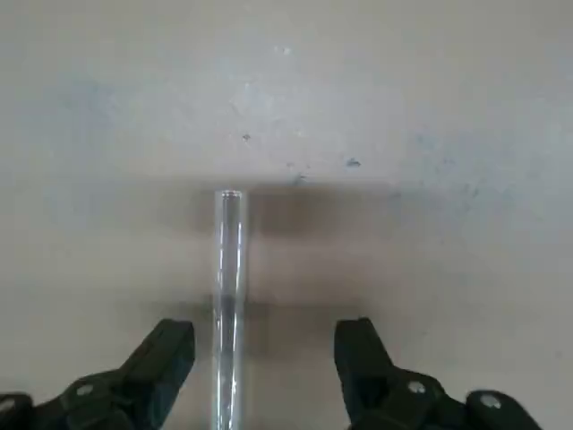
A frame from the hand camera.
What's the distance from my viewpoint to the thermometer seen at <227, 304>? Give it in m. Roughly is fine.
0.21 metres
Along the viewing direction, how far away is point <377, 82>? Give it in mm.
189 millimetres
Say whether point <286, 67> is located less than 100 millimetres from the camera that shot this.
no
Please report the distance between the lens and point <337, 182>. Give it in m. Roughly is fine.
0.20 metres
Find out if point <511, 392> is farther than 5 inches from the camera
yes
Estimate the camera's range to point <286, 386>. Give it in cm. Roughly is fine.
22 centimetres
